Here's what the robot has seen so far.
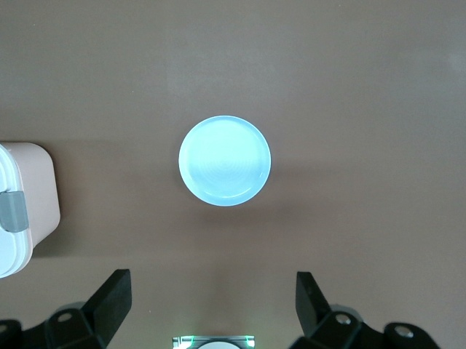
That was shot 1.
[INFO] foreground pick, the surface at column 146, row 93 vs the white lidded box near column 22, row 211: The white lidded box near column 22, row 211.
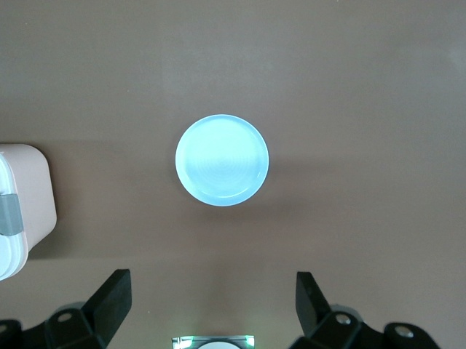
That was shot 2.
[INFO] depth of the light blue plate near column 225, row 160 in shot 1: 57.9 cm.
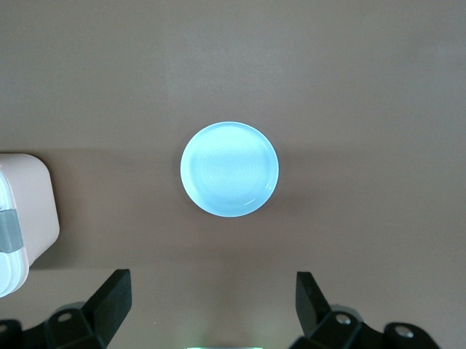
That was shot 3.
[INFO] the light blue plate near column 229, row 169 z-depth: 54.5 cm.
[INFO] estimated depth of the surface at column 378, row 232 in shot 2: 61.7 cm.
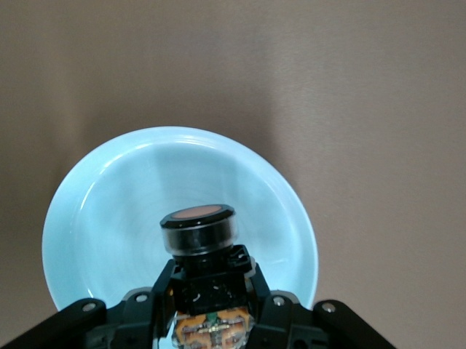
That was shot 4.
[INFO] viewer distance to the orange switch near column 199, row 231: 12.5 cm.
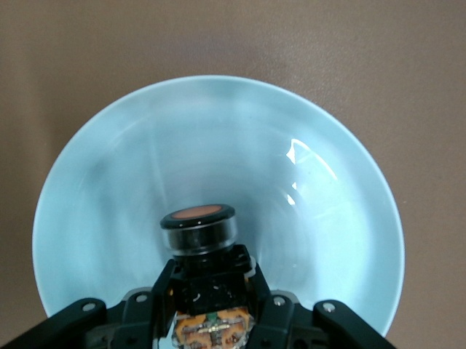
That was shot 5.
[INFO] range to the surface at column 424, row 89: 13.9 cm.
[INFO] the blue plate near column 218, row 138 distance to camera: 14.2 cm.
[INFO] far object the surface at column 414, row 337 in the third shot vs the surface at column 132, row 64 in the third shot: The surface at column 132, row 64 in the third shot.
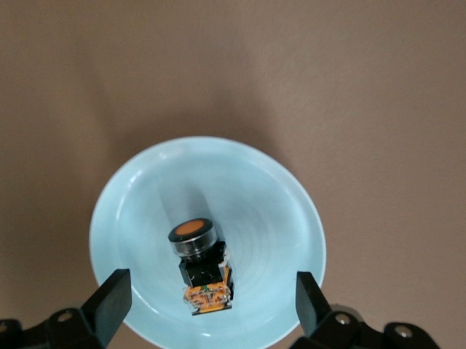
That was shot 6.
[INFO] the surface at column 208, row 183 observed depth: 22.1 cm.
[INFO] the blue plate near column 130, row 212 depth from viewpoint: 22.9 cm.
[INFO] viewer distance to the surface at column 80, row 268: 24.8 cm.
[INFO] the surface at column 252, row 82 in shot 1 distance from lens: 55.2 cm.
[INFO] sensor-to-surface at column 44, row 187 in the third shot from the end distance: 20.0 cm.
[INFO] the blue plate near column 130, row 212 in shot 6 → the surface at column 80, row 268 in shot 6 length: 7.8 cm.
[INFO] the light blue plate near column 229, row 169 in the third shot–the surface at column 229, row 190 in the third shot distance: 4.1 cm.
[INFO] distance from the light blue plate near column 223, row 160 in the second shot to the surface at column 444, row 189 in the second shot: 47.8 cm.
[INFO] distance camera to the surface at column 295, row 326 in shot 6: 22.1 cm.
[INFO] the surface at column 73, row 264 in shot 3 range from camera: 60.2 cm.
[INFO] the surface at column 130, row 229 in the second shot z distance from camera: 60.6 cm.
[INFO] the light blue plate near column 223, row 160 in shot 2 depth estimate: 57.2 cm.
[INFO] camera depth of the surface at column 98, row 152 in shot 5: 14.1 cm.
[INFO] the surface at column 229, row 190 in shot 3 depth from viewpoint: 55.5 cm.
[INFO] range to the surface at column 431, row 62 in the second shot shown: 54.0 cm.
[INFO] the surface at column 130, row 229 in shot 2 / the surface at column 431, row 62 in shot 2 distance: 69.7 cm.
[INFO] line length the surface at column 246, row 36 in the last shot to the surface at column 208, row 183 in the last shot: 11.3 cm.
